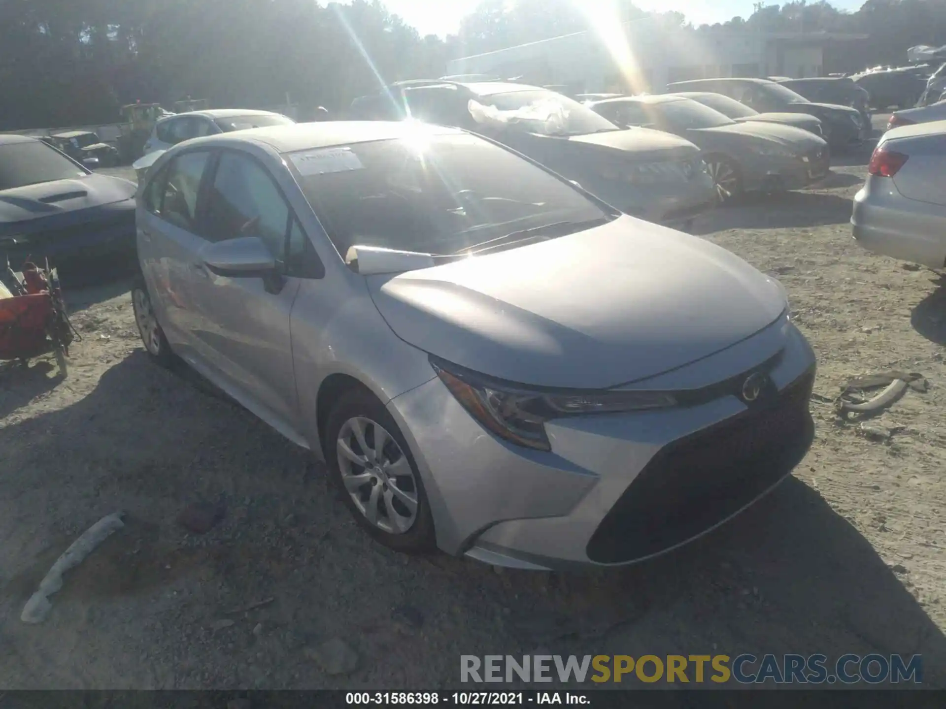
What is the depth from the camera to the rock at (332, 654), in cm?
262.3
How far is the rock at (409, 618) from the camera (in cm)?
279.1
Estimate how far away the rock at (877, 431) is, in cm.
377.7
